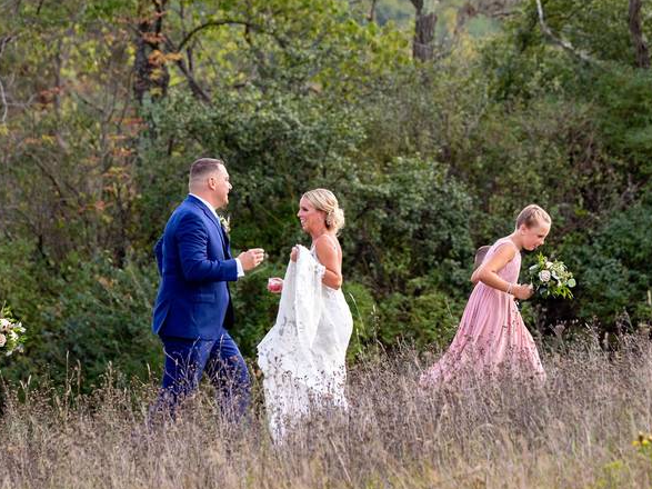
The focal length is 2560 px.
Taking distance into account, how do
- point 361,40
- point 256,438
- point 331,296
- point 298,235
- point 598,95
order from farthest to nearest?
point 361,40
point 598,95
point 298,235
point 331,296
point 256,438

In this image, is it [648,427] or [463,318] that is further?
[463,318]

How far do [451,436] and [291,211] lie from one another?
16161 mm

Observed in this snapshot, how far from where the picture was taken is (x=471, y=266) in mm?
28989

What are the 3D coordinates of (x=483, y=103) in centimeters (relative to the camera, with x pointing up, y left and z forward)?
(183, -205, 3327)

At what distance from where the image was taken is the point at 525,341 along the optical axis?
1800cm

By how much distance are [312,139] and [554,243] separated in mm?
3227

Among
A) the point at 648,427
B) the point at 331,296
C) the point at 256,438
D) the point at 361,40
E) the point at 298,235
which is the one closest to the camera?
the point at 648,427

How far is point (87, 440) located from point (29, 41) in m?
25.1

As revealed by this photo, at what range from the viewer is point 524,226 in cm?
1765

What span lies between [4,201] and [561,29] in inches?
392

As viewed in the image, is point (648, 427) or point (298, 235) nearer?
point (648, 427)

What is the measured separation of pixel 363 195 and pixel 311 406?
14.8m

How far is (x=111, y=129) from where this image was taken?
3393 centimetres

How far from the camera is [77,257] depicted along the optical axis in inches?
1183

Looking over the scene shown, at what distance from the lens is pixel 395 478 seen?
475 inches

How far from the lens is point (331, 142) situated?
29.4 meters

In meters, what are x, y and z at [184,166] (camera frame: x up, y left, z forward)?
(0.91, 1.65, 29.89)

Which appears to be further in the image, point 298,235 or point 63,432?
point 298,235

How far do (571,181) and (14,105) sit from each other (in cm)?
1052

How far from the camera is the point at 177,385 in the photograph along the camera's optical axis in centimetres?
1596

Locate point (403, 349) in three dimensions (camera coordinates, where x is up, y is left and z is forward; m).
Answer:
(-0.78, -0.58, 18.91)

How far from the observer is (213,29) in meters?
43.8
